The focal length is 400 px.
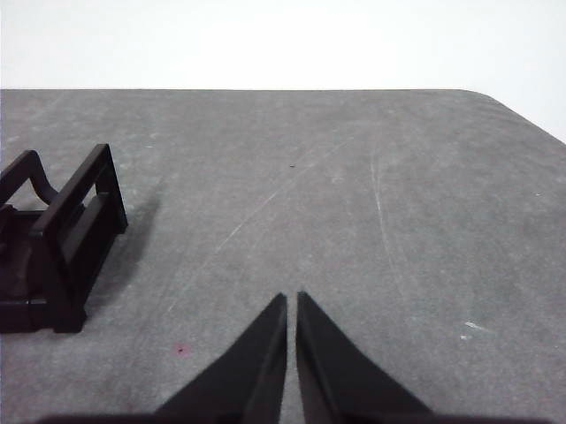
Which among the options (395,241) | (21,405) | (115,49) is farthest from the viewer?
(115,49)

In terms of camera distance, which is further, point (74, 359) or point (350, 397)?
point (74, 359)

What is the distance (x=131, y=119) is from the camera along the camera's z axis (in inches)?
22.05

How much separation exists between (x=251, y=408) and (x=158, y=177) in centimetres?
38.7

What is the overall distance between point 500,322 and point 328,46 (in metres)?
0.533

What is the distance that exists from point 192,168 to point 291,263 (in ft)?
0.629

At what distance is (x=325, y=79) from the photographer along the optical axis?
69.7 centimetres

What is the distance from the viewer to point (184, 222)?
0.360m

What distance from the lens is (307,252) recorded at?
33.2 centimetres

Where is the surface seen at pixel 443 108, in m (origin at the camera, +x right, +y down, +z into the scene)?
(0.250, -0.168, 0.654)

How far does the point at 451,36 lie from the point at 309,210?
48.3cm

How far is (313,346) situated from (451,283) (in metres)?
0.250

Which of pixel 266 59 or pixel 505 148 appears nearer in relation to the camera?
pixel 505 148

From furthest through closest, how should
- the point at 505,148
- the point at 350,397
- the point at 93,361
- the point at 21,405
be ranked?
the point at 505,148 > the point at 93,361 > the point at 21,405 > the point at 350,397

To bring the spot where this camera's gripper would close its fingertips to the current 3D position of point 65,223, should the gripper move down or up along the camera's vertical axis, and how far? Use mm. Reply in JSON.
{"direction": "up", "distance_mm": 21}

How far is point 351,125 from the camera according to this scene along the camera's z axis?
57.2 cm

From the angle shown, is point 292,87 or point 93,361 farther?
point 292,87

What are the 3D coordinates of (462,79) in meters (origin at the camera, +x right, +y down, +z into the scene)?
(0.306, -0.234, 0.714)

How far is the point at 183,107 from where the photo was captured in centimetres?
61.0

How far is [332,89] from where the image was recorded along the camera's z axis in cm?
70.9

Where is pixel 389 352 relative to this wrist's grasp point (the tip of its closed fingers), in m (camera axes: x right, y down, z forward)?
(0.062, 0.060, 0.129)

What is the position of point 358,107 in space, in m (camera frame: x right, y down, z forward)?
(0.110, -0.167, 0.642)

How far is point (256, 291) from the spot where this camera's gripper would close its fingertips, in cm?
17.3

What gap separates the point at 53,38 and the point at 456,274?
670 millimetres

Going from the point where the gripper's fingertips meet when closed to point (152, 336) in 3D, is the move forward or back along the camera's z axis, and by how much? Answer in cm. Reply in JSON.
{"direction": "forward", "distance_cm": 13.3}

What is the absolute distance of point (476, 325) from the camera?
27.3 cm

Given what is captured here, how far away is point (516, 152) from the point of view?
51.5cm
